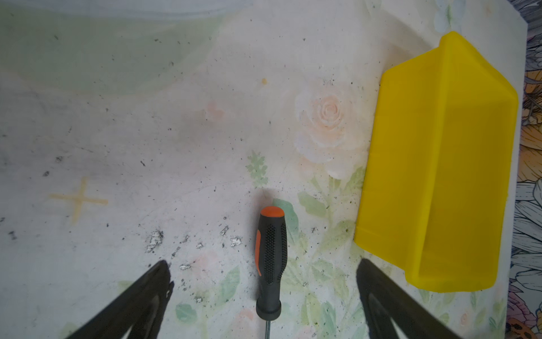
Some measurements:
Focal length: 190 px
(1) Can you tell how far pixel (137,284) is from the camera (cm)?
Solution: Approximately 7.6 cm.
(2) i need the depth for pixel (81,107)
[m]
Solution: It's 0.134 m away.
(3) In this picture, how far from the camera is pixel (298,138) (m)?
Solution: The depth is 0.211 m.
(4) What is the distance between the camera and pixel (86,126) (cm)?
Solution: It's about 13.5 cm away.
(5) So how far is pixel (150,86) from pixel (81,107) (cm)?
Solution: I'd say 4.8 cm.
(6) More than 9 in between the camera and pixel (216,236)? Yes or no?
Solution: no
